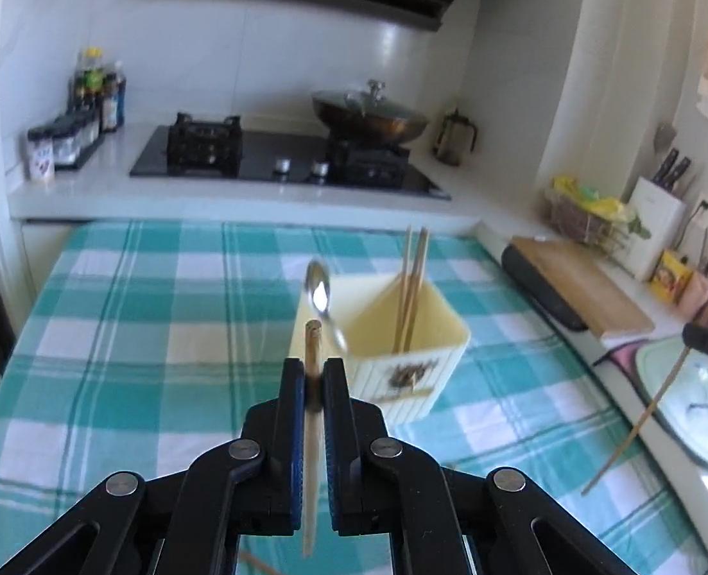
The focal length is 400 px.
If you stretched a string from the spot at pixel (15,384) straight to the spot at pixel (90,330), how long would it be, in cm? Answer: 13.0
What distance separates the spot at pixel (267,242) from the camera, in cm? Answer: 69.1
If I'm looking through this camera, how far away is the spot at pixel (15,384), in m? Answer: 0.320
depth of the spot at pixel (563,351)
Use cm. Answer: 61.9
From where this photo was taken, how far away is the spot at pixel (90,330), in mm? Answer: 426
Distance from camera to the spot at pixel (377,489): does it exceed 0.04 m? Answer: Yes
